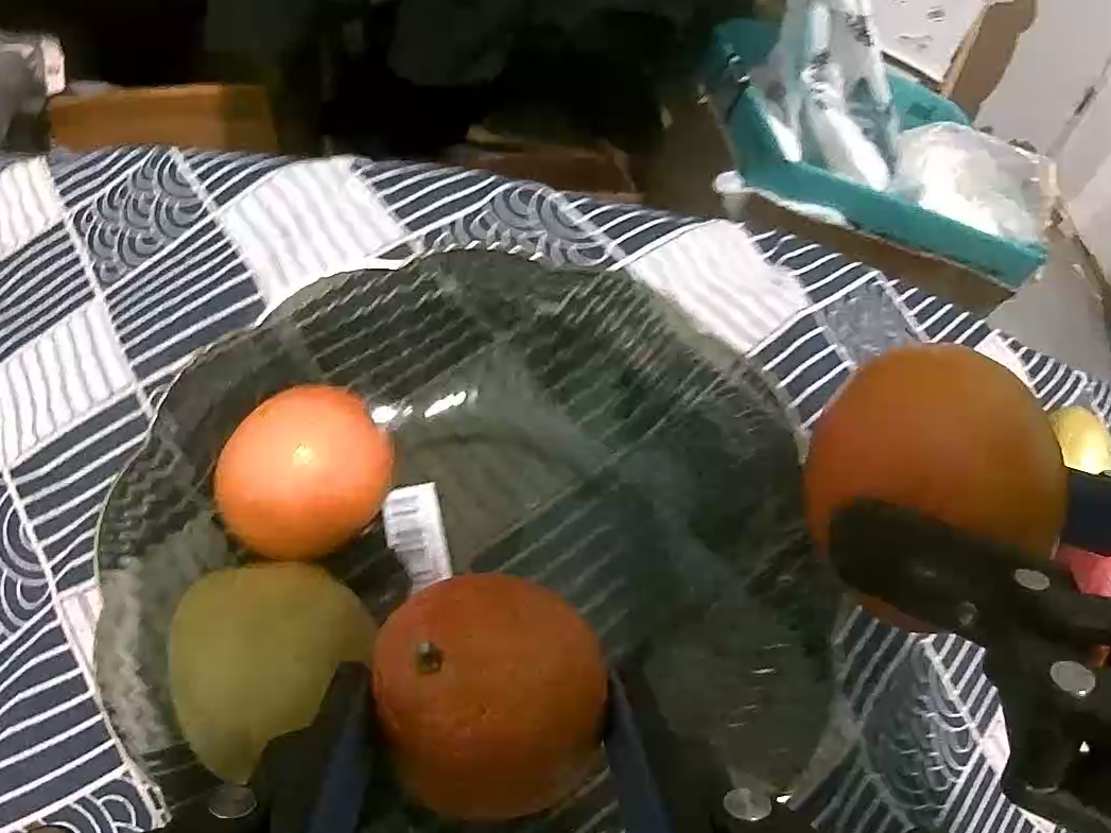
Q1. Locate a barcode sticker with one point. Write 'null' for anything that's not in the picture.
A1. column 418, row 534

Q2. Give the pixel coordinates of the blue-and-white patterned cloth. Write 'null' for anything that's not in the picture.
A2. column 87, row 295

Q3. At which pixel can you see the green pear, and how far away, in millimetres? Write 'null' for anything that's not in the picture.
A3. column 257, row 645, 158 mm

Q4. depth of the small orange fruit at pixel column 305, row 472
I need it in millimetres. Write 'null' for anything that's not in the picture.
A4. 196

